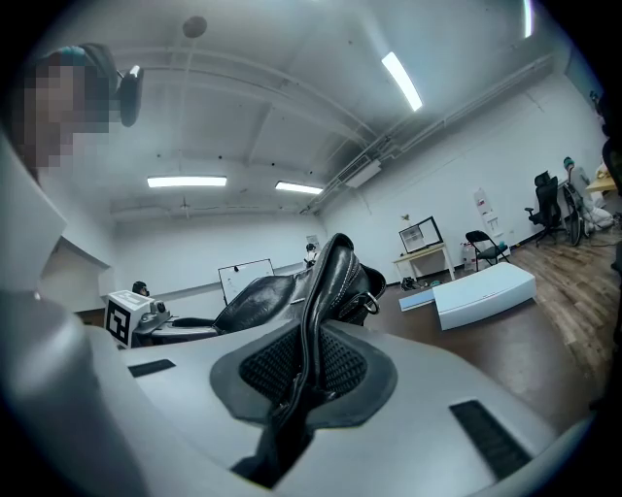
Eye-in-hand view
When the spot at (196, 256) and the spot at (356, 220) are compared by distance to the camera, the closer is the spot at (196, 256).
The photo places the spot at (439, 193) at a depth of 2.51 m.
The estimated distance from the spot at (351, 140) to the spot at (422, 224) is 2.46 m.
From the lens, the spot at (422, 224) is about 2.27 m away.
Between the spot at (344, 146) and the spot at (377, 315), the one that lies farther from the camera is the spot at (344, 146).
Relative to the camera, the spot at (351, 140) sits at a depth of 2.95 m.
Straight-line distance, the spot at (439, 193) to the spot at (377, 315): 3.47 m.
